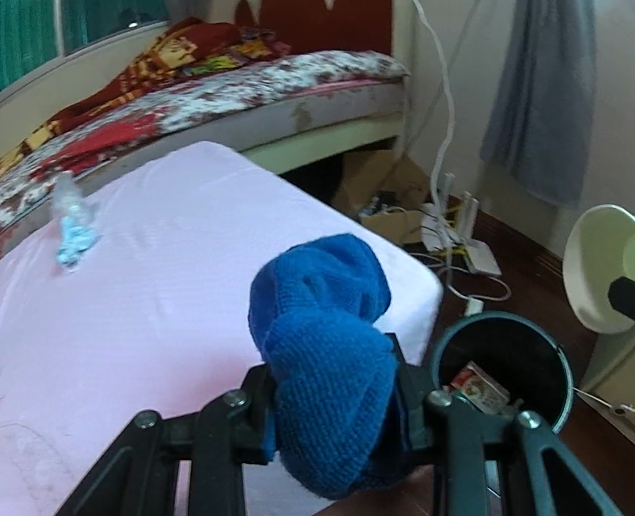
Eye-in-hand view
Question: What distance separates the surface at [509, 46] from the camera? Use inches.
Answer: 19 inches.

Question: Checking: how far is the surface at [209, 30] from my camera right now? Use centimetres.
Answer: 109 centimetres.

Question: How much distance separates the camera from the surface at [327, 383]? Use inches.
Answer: 3 inches.

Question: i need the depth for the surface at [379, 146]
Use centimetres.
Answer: 105 centimetres.

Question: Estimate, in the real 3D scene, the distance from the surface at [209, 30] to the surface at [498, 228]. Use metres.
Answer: 1.55 metres.

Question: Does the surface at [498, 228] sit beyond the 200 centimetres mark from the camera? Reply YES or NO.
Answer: NO.

